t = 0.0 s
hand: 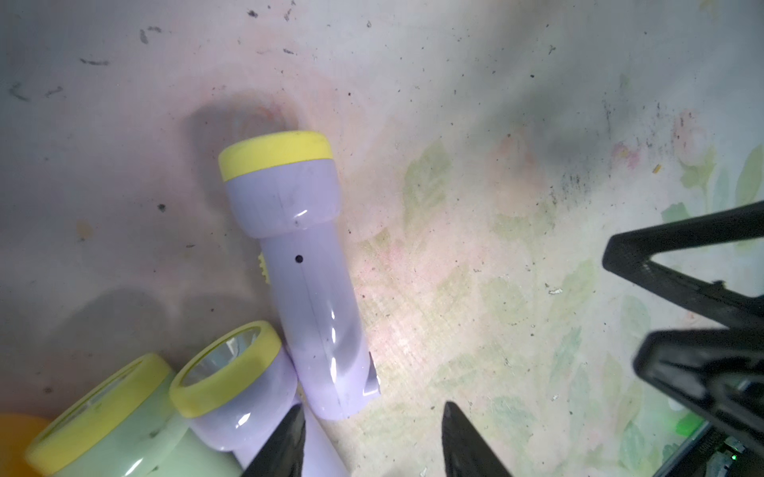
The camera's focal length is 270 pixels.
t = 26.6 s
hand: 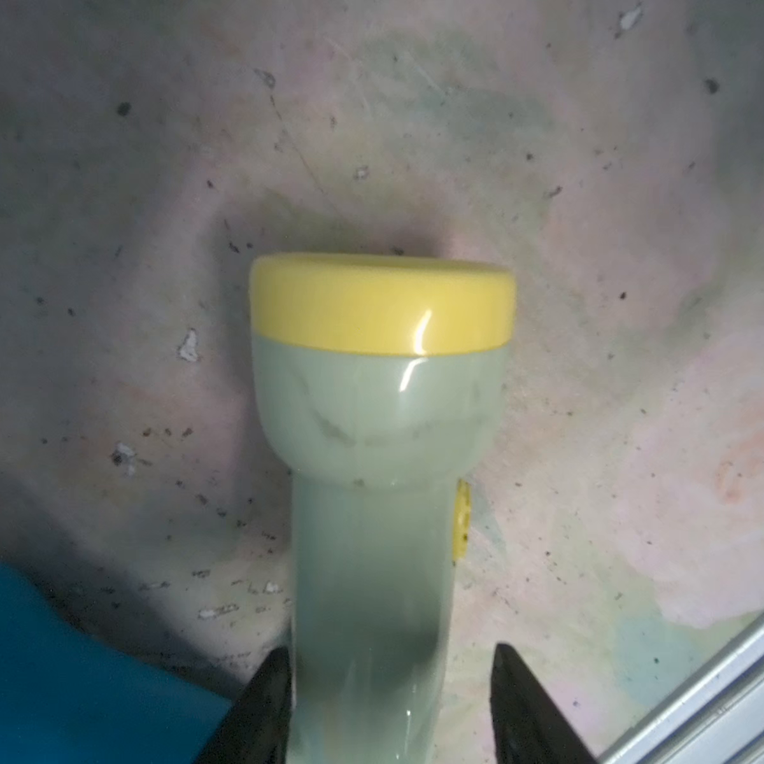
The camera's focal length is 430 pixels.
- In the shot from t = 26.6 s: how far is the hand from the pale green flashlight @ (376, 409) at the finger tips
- About 60 millimetres.
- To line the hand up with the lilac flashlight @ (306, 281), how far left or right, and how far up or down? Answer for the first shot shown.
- 28 millimetres to the left and 29 millimetres up should do it.
